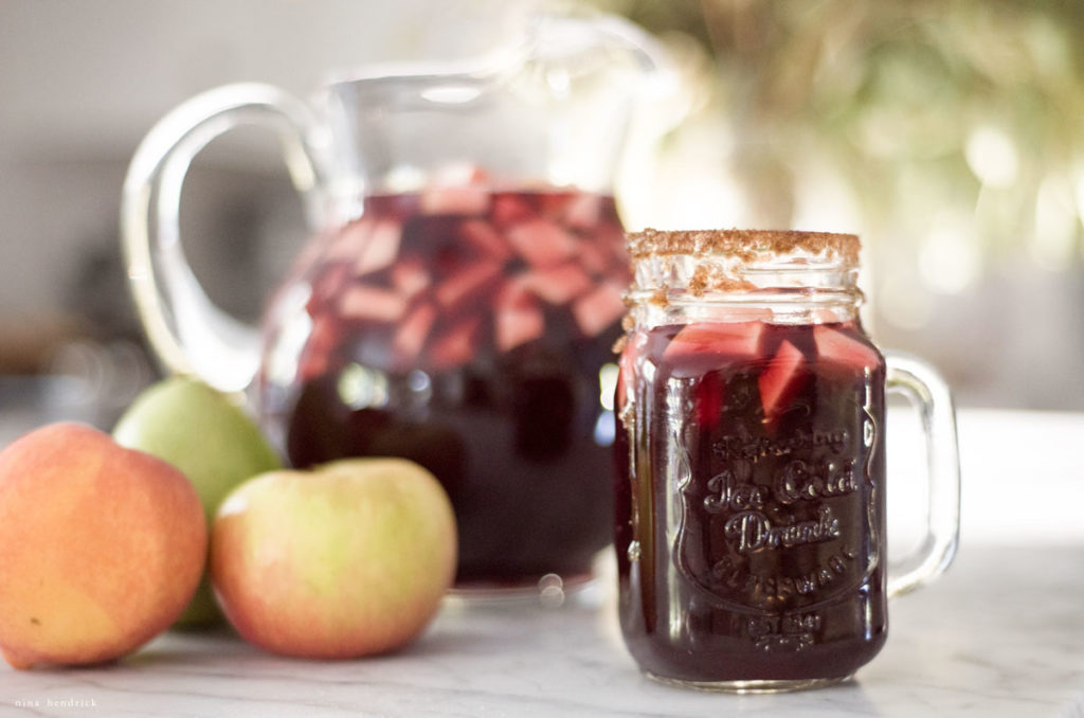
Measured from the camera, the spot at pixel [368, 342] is 67.9 cm away.
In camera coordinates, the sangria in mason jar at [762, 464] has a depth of 55.2 cm.
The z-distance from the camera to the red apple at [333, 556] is 60.4 cm.
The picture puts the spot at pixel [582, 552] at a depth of 69.3 cm.
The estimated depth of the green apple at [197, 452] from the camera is 66.5 cm.
